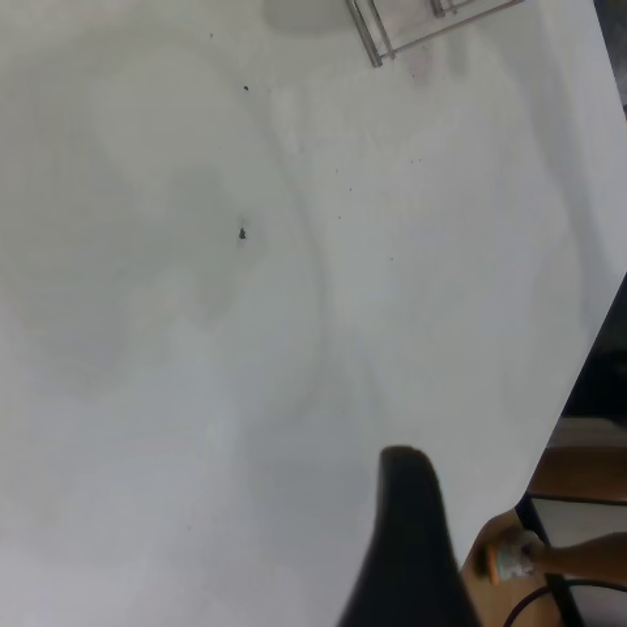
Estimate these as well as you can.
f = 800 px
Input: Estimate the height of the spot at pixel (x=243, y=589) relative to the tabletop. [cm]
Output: Its height is 0.0 centimeters.
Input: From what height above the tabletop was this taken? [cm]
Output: It's 23.4 centimeters up.
